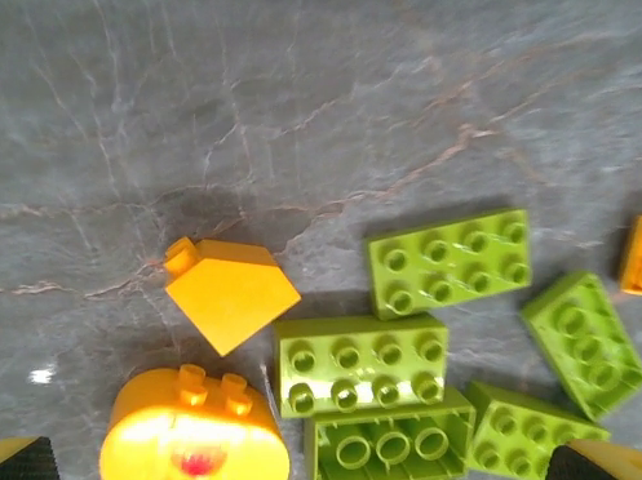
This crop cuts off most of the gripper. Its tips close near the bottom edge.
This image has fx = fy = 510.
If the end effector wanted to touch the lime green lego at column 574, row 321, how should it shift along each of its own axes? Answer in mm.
right by 114, down by 38, forward by 115
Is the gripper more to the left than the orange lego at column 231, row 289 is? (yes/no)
No.
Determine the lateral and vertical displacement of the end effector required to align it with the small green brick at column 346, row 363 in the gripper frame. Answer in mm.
right by 16, down by 36
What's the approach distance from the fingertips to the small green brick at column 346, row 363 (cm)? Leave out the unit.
8.2
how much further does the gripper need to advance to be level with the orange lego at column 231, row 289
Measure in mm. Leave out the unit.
69
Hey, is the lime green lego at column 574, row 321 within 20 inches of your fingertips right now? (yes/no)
Yes.
